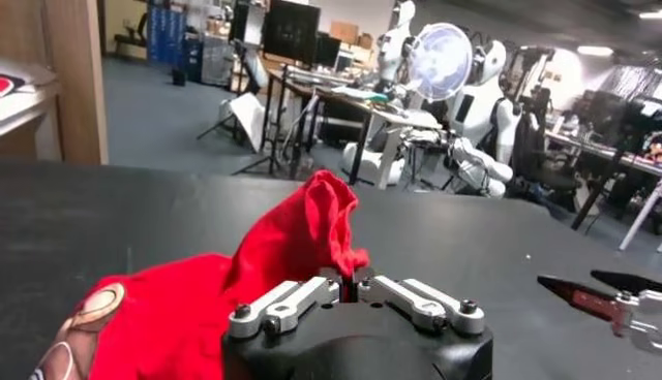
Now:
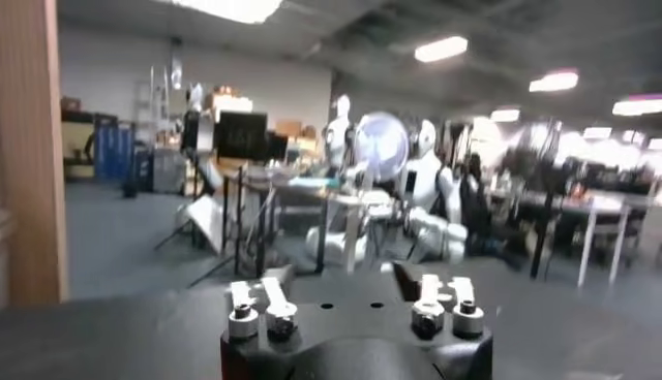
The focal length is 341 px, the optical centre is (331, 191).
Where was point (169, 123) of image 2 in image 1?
[220, 9]
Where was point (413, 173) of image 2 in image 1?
[469, 100]
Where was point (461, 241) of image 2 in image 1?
[504, 181]
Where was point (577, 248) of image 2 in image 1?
[632, 211]
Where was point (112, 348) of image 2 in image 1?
[128, 215]
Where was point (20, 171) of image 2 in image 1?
[62, 32]
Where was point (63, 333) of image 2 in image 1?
[86, 193]
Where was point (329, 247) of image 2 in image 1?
[364, 164]
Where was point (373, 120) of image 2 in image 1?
[437, 31]
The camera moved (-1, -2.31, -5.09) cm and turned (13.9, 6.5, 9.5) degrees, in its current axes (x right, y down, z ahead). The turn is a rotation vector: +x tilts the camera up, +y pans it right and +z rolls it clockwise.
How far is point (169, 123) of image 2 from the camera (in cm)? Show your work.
Same point in image 1: (220, 9)
Lens distortion: small
Without the rotation = (220, 9) rotated by (-13.9, -6.5, -9.5) degrees = (166, 121)
Parallax in x = 166 − 169 = -3 px, too small to triangulate
Depth ≈ 676.0 cm
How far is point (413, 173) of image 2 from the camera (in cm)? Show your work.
Same point in image 1: (469, 100)
Lens distortion: small
Without the rotation = (469, 100) rotated by (-13.9, -6.5, -9.5) degrees = (412, 170)
Parallax in y = 170 − 173 = -3 px, too small to triangulate
Depth ≈ 219.4 cm
